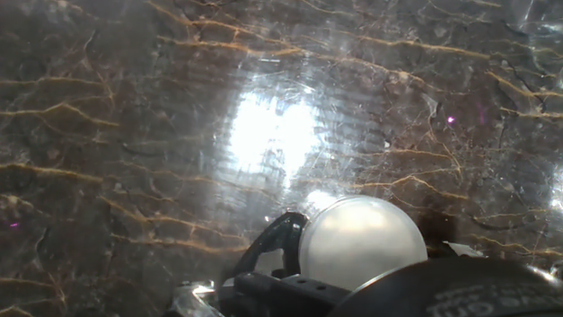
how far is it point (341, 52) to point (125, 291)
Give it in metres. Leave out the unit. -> 0.232
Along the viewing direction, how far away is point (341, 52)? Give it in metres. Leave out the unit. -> 0.302
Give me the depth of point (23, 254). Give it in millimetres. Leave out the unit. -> 291
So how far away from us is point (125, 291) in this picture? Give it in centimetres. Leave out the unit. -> 28.9
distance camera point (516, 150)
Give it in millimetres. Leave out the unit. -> 296
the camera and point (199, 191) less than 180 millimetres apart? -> No
